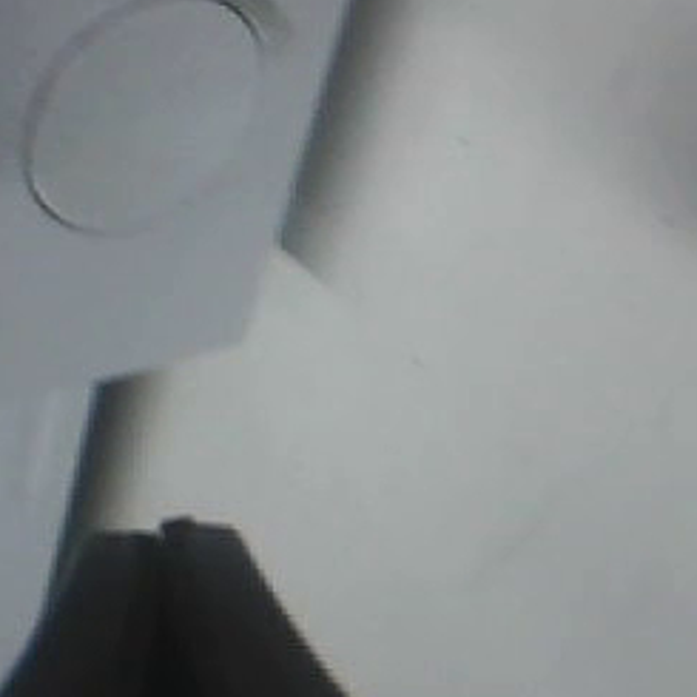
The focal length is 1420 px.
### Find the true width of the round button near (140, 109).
About 0.036 m, judging by the image.

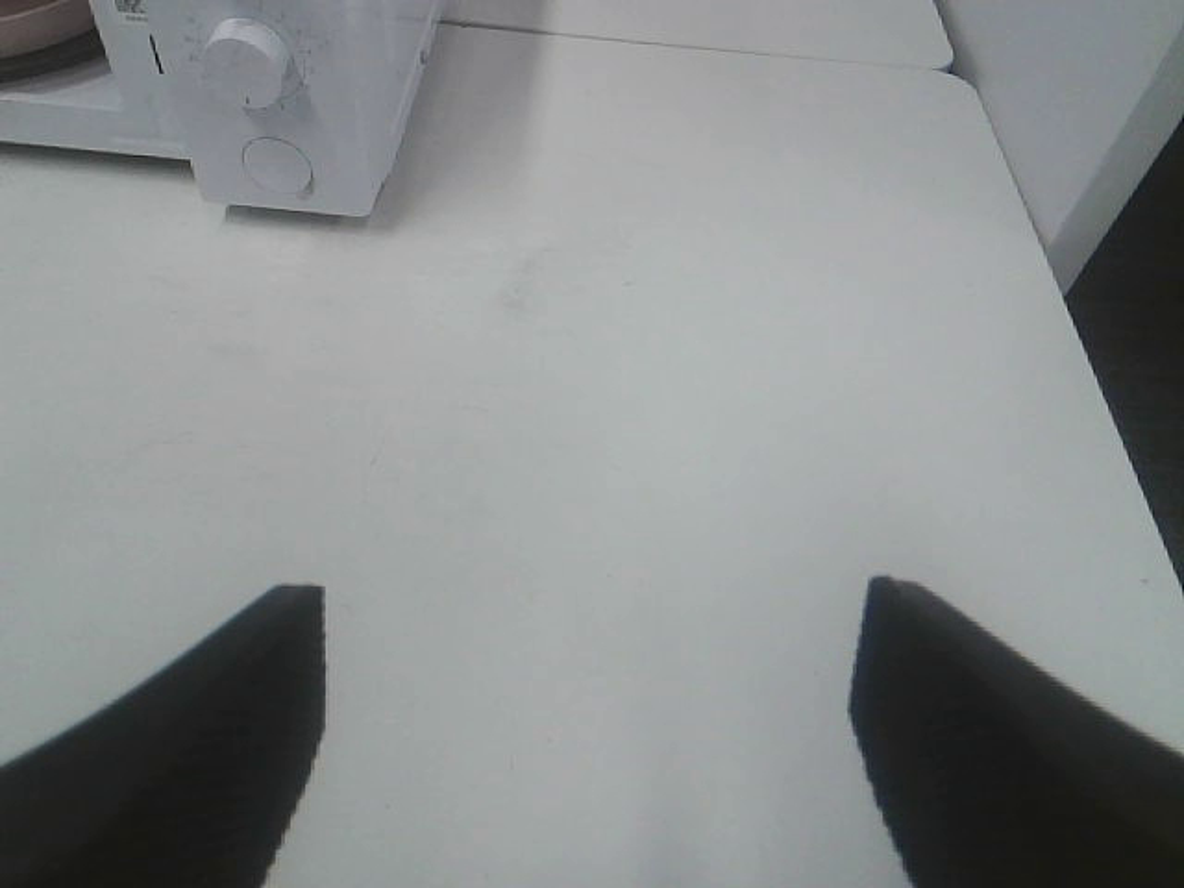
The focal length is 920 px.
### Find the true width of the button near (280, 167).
About 0.035 m, judging by the image.

